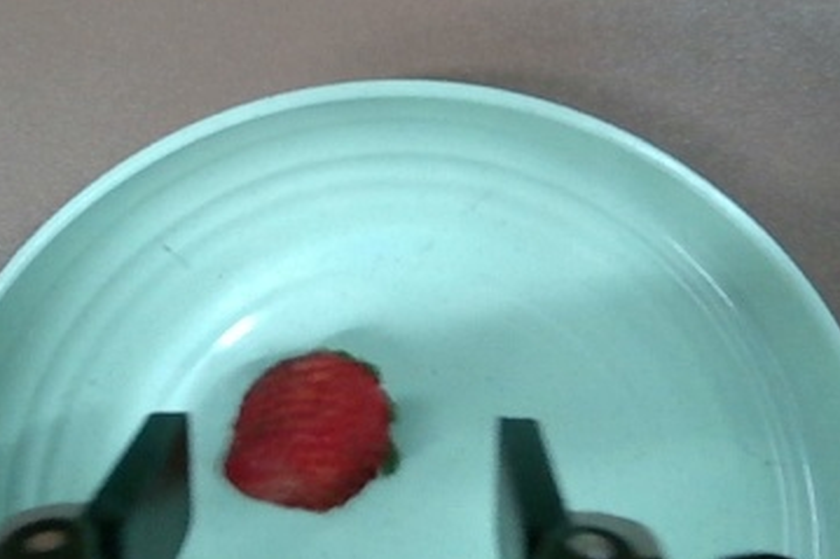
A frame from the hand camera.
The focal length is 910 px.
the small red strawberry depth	168 mm
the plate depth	191 mm
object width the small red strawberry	31 mm
